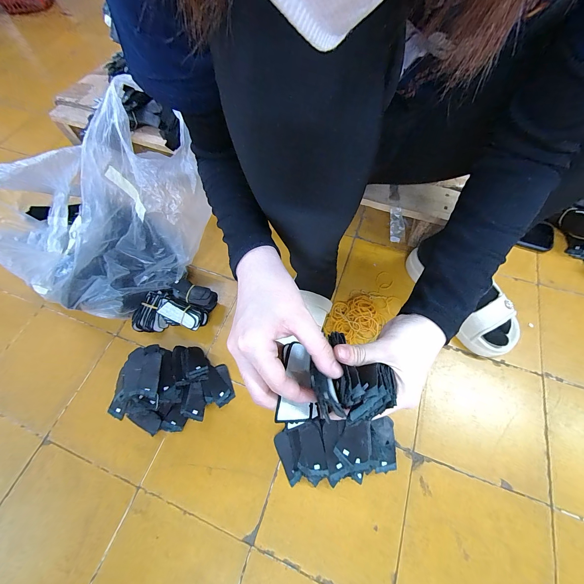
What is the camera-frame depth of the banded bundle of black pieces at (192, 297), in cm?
54.6
